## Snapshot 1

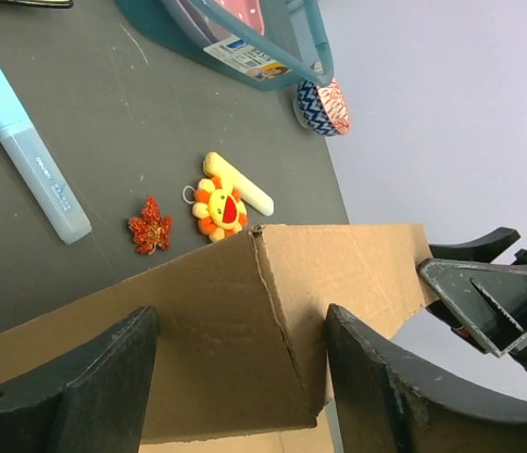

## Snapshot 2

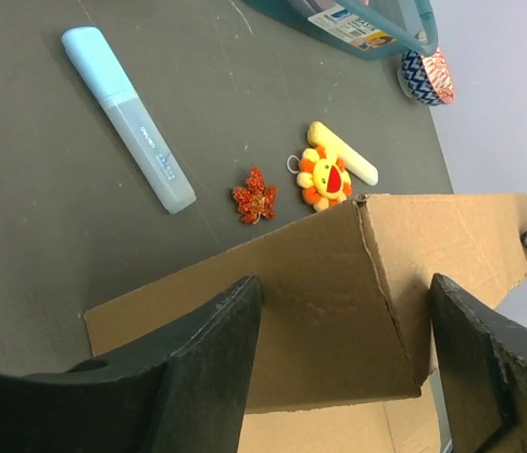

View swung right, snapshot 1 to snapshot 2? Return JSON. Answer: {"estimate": "no"}
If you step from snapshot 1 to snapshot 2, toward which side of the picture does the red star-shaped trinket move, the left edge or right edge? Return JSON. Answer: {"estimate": "right edge"}
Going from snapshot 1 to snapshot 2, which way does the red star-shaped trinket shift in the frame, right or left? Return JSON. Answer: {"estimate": "right"}
